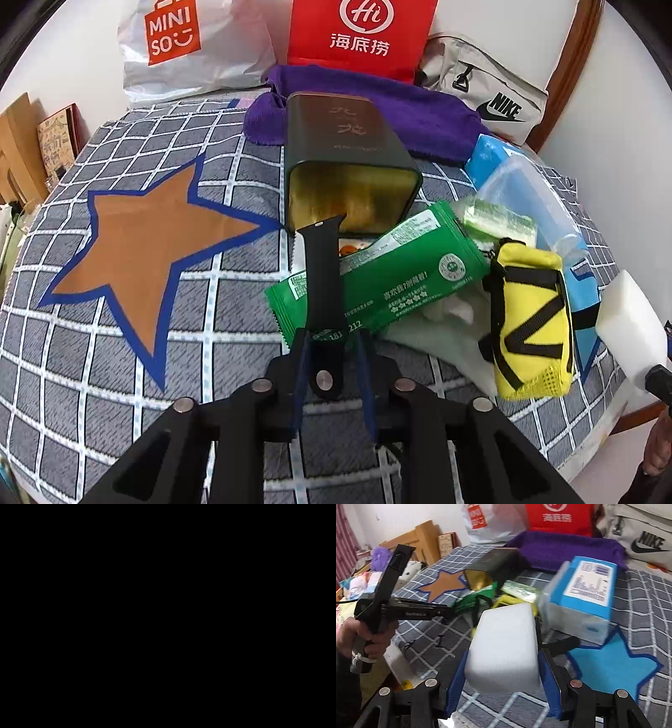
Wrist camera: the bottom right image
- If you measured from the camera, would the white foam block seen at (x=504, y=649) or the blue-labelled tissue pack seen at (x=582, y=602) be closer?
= white foam block
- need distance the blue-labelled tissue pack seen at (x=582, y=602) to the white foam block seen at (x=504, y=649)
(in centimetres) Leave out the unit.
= 14
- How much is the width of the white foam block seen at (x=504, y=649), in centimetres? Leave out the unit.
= 5
